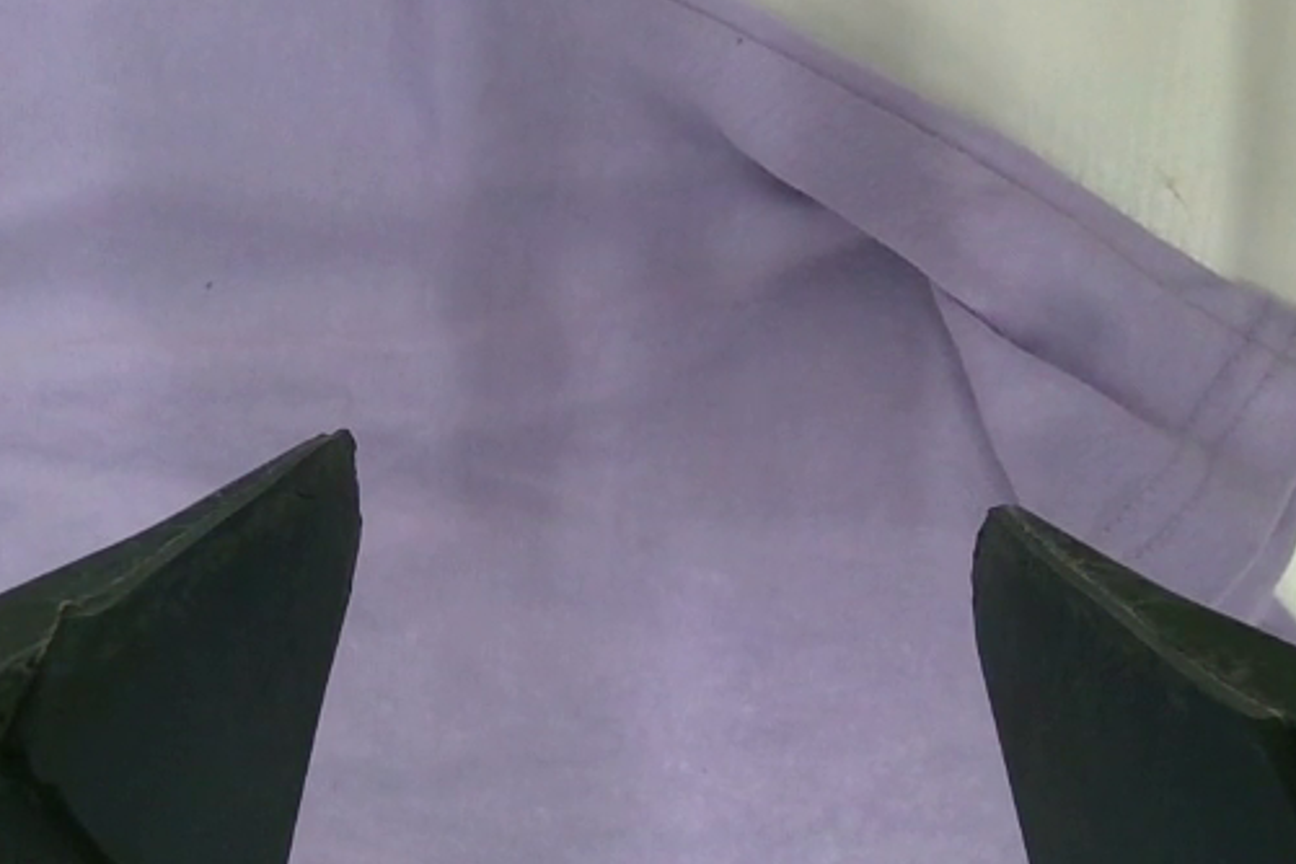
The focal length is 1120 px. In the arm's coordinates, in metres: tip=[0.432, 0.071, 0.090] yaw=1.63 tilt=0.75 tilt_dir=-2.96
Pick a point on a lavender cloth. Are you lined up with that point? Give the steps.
Lavender cloth: at (84, 197)
Spot straight below the gripper: (700, 432)
Offset right in the picture ≈ -0.125 m
Offset up in the picture ≈ 0.047 m
Picture right, in the arm's axes = (cos(yaw), sin(yaw)) = (cos(1.63), sin(1.63)) = (-0.059, 0.998)
Picture up, in the arm's axes = (-sin(yaw), cos(yaw)) = (-0.998, -0.059)
Move = offset right * picture right + offset up * picture up = -0.125 * (-0.059, 0.998) + 0.047 * (-0.998, -0.059) = (-0.040, -0.128) m
Target = tip + move = (0.432, 0.071) + (-0.040, -0.128) = (0.392, -0.057) m
Length of the move = sqrt((-0.040)^2 + (-0.128)^2) = 0.134 m
Lined up (within 0.02 m)? 0.134 >= 0.02, so no
